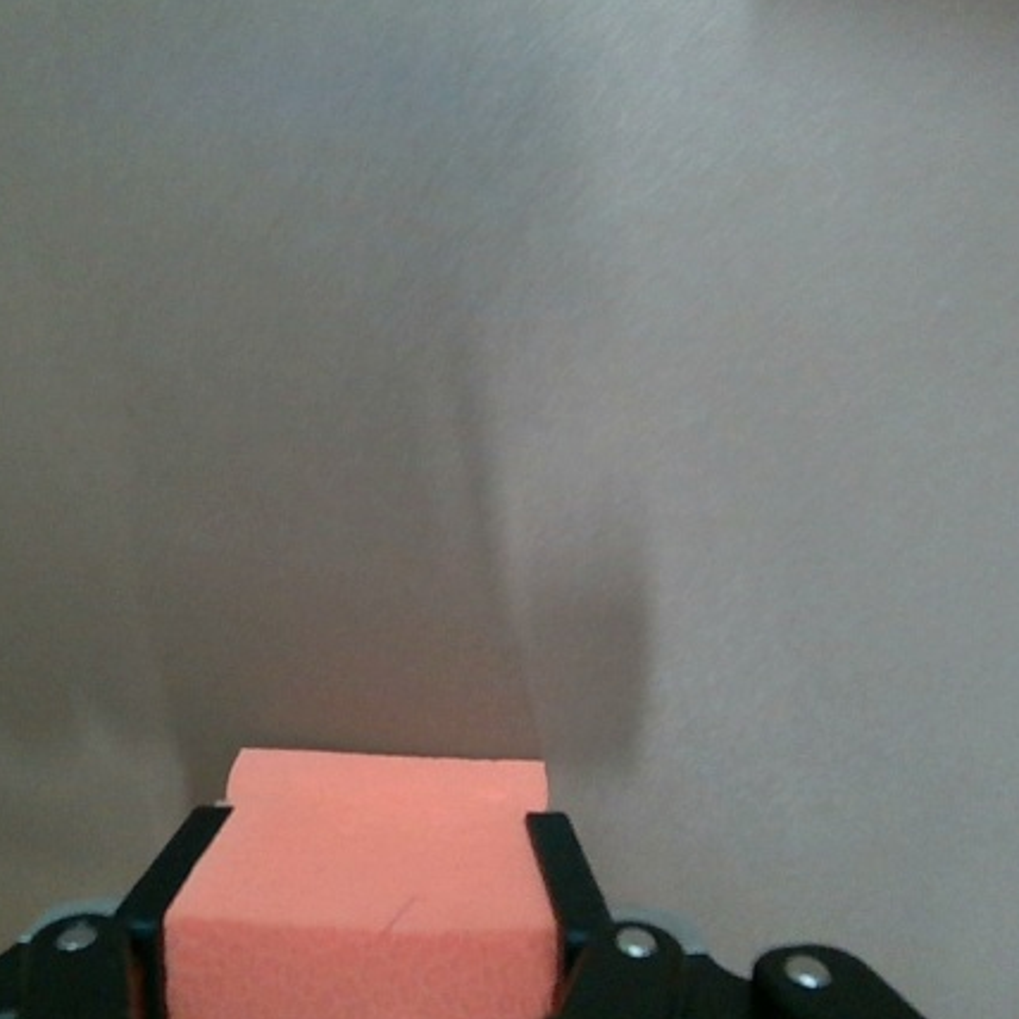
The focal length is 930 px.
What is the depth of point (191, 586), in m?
0.18
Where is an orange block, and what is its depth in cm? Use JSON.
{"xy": [365, 934], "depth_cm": 11.9}
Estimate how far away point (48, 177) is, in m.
0.17
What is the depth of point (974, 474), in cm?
17.1
